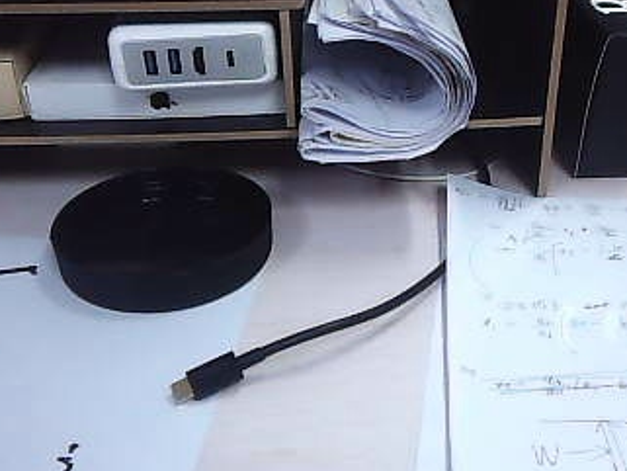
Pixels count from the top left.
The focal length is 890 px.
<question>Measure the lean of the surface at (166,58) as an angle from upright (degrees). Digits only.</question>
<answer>5</answer>
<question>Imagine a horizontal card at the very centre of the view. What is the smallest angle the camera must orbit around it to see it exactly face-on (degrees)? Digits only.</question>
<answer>57</answer>
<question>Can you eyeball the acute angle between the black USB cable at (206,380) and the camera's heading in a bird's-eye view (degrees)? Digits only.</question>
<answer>60</answer>
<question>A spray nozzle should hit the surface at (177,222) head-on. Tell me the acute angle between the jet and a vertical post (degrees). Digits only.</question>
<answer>4</answer>
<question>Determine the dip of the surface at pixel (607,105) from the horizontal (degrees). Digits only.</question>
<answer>88</answer>
